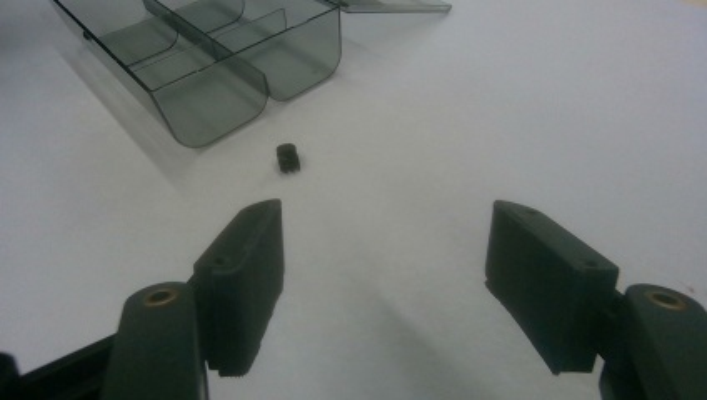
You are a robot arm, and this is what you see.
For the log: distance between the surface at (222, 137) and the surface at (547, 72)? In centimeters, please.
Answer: approximately 22.2 centimeters
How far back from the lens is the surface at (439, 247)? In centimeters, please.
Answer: approximately 16.8 centimeters
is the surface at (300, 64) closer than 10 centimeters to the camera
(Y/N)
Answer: N
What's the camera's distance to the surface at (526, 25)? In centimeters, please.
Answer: approximately 29.0 centimeters
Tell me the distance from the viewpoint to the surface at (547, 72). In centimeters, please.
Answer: approximately 25.1 centimeters
